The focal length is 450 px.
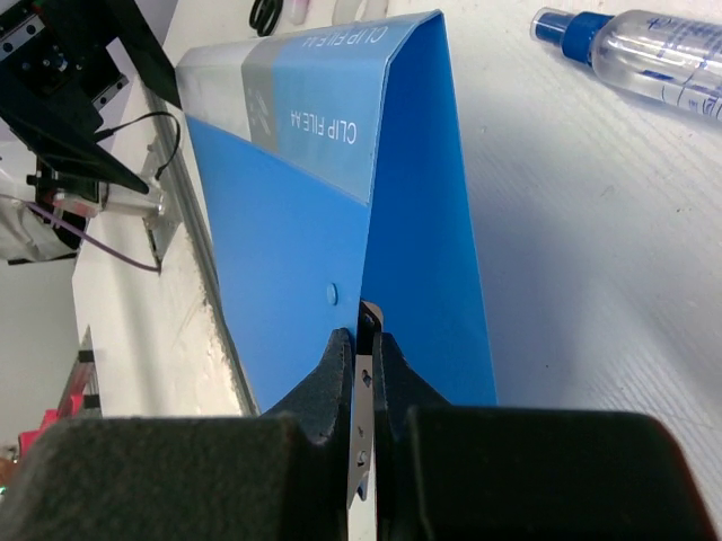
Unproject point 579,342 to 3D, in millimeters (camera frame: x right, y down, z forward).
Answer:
(110, 35, 229)

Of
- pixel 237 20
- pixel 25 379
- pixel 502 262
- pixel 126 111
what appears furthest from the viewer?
pixel 25 379

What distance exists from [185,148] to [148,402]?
396 millimetres

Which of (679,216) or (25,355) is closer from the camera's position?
(679,216)

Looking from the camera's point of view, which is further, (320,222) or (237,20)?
(237,20)

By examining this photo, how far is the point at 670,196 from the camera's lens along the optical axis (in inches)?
7.99

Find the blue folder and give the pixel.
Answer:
(293, 248)

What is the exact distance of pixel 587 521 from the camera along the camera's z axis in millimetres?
30

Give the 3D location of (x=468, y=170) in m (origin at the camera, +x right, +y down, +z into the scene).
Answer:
(0.065, -0.066, 0.285)

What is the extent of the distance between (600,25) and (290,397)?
22.5 cm

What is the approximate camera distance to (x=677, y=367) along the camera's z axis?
7.77 inches

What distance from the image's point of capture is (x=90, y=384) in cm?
94.7

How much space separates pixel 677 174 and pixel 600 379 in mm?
104

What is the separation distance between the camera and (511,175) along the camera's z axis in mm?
263

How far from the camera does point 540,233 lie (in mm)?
247

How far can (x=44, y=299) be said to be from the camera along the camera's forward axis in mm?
2444

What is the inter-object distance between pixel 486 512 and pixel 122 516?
2.5cm

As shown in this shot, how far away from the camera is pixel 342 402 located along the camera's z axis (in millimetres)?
87

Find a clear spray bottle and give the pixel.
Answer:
(649,51)
